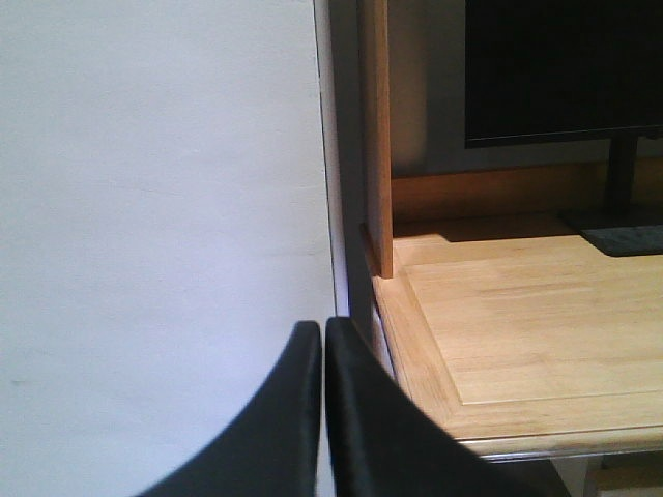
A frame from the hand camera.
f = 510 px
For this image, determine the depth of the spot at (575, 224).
80.0 cm
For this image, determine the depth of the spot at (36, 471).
82.1 cm
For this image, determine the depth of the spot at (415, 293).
63.8 cm
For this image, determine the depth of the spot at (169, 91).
63.2 cm
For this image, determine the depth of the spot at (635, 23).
64.3 cm
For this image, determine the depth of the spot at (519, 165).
87.3 cm
